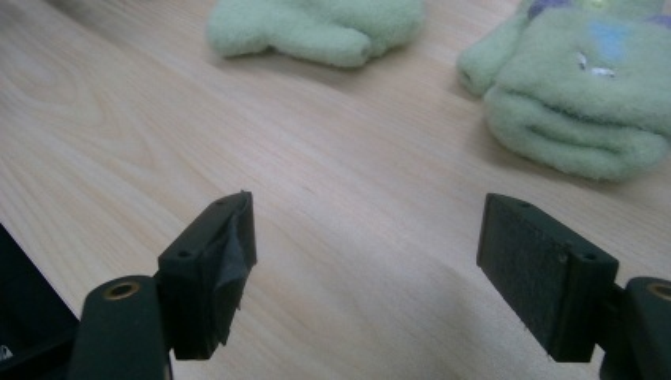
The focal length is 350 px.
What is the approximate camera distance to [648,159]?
0.124 metres

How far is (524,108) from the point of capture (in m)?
0.141

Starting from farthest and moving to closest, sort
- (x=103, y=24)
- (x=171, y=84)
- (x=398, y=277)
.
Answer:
(x=103, y=24) > (x=171, y=84) > (x=398, y=277)

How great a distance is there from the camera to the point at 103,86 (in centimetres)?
20.8

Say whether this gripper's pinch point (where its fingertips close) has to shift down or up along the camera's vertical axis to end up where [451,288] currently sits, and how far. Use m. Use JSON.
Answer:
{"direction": "down", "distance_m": 0.027}

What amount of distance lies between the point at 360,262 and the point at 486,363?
0.168 feet

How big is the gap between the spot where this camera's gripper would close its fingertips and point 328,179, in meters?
0.039

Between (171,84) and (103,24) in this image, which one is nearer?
(171,84)

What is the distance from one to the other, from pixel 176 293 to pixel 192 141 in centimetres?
12.4

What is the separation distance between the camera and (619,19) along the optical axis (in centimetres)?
14.7

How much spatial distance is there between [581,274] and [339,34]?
165 mm

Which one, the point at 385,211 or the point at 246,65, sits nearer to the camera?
the point at 385,211

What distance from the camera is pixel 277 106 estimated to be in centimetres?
17.3

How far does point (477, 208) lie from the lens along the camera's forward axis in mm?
129

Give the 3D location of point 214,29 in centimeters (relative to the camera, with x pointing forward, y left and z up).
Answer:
(19.5, 6.9, 9.1)

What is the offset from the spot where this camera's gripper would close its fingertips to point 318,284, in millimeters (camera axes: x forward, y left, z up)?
(15, 15, -28)

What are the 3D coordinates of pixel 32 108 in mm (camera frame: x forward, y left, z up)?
(212, 188, 51)

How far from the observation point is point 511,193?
12.9 cm

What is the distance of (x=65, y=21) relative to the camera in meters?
0.251

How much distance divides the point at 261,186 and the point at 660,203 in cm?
14.8

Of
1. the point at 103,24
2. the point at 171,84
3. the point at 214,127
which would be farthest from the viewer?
the point at 103,24

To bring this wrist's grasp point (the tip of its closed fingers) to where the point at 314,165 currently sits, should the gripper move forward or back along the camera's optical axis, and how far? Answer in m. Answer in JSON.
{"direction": "forward", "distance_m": 0.040}

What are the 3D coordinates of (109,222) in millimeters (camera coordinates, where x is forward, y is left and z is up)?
(161, 106, -15)

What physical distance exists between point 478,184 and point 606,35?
0.281 feet

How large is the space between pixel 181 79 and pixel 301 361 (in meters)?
0.165

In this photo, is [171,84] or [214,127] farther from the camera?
[171,84]

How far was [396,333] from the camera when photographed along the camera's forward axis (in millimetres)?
114
